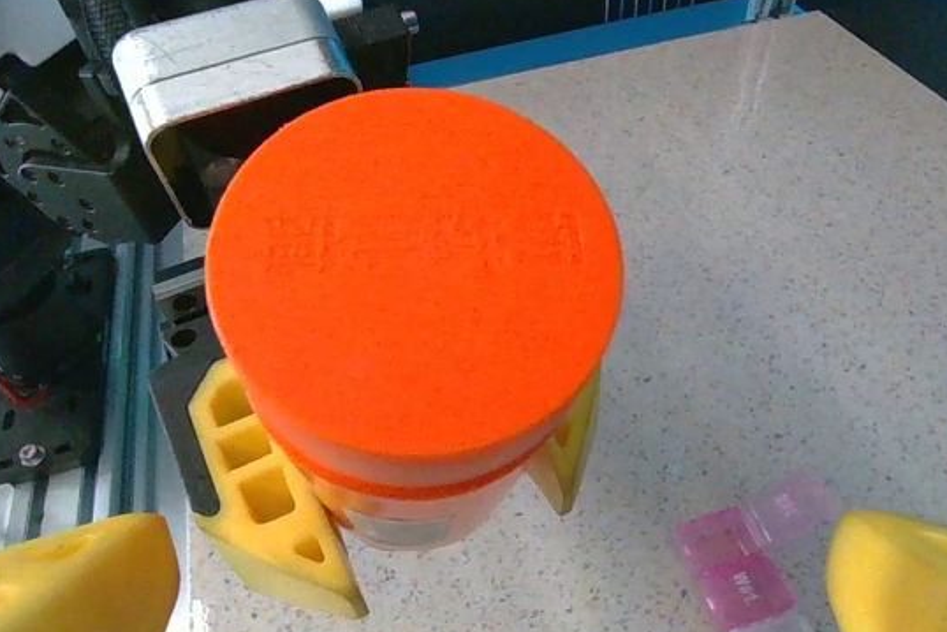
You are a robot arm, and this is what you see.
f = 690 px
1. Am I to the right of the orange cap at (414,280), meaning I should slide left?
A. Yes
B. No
A. Yes
